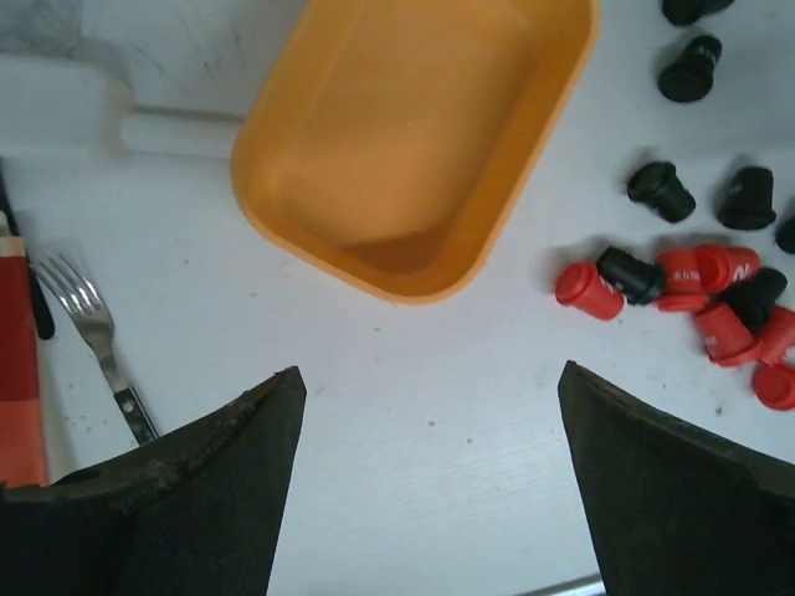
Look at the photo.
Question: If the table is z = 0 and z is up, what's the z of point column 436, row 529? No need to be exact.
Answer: 0 mm

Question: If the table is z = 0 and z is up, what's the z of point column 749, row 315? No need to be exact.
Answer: 26 mm

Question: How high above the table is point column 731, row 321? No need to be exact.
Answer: 25 mm

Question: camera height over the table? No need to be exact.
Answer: 354 mm

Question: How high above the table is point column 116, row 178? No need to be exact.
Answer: 0 mm

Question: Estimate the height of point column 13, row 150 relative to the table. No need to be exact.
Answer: 38 mm

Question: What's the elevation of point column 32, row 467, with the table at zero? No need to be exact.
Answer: 27 mm

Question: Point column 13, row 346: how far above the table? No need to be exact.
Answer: 23 mm

